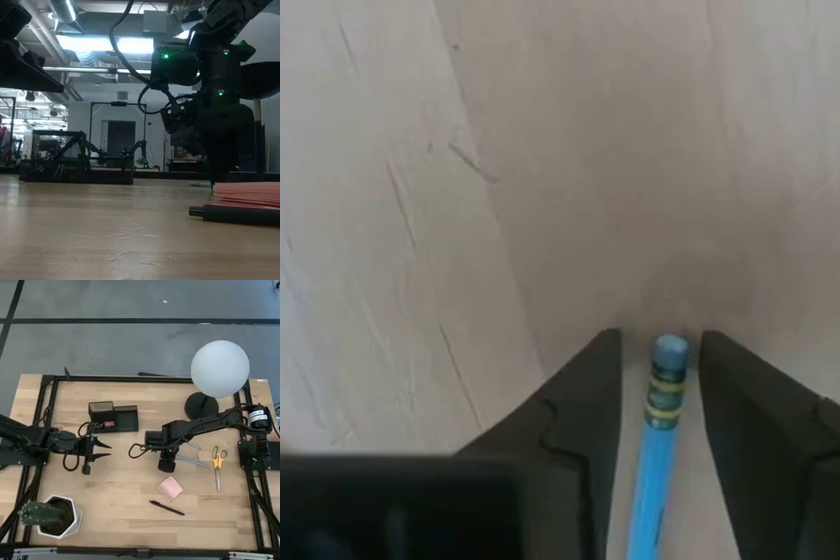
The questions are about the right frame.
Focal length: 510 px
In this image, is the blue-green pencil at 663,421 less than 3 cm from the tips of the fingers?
yes
